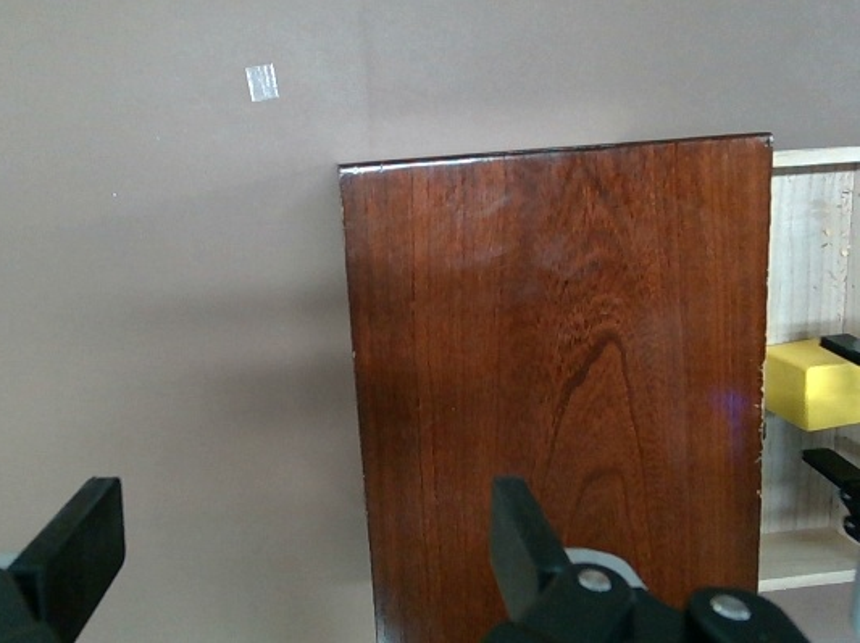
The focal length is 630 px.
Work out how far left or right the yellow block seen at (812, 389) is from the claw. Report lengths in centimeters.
Right by 33 centimeters.
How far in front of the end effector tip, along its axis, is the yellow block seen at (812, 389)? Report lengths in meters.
0.27 meters.
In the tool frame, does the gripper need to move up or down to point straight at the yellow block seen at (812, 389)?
Down.
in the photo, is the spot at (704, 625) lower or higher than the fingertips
Lower.
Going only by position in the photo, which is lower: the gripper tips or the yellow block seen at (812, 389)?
The gripper tips.
